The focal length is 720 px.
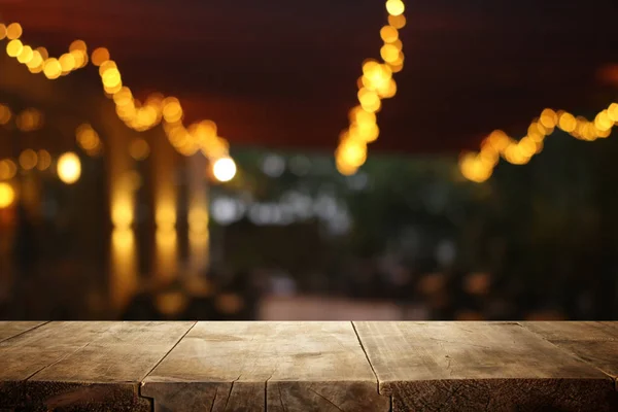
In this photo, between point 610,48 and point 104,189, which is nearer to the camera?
point 610,48

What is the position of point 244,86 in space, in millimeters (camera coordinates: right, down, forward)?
(-538, -1002, 6012)

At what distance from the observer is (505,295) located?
6.84 m

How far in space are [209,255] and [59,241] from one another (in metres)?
8.20

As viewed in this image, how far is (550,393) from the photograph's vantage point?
4.22 feet

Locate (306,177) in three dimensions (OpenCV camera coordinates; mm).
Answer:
(-85, -940, 23891)

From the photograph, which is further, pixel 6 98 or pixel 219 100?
pixel 219 100

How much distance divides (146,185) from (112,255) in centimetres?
272

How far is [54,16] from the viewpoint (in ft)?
13.8

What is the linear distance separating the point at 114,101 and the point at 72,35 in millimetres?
3007

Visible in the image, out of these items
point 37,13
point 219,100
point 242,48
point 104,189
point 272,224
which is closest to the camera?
point 37,13

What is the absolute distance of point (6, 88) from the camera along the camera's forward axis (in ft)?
17.9

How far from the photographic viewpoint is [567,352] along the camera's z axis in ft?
4.89

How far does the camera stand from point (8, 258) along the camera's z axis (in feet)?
18.4

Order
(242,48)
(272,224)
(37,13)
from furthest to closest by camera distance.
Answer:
1. (272,224)
2. (242,48)
3. (37,13)

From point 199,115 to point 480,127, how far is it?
3047 mm

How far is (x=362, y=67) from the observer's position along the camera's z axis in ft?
17.6

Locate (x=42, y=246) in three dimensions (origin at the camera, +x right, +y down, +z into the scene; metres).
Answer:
(-2.33, 0.36, 6.30)

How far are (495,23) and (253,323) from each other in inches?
120

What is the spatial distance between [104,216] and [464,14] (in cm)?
507

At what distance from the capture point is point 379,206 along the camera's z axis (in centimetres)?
2045

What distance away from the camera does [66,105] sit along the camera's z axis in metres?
6.81
